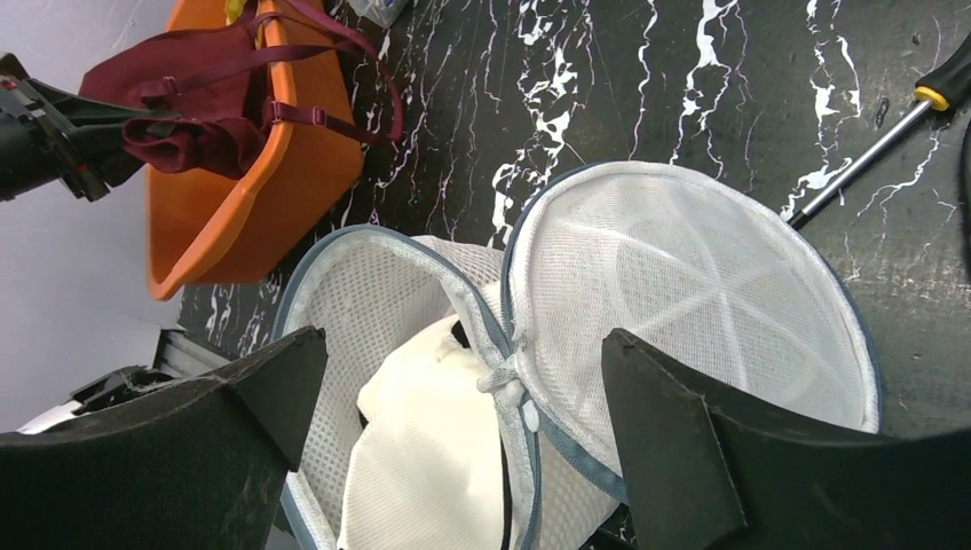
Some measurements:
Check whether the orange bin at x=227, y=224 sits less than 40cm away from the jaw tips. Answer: yes
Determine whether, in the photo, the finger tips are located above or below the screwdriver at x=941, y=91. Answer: below
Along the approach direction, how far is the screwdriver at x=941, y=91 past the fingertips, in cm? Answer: 10.2cm
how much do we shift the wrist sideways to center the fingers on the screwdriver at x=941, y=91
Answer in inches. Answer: 7.6in right
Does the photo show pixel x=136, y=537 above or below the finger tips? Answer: below
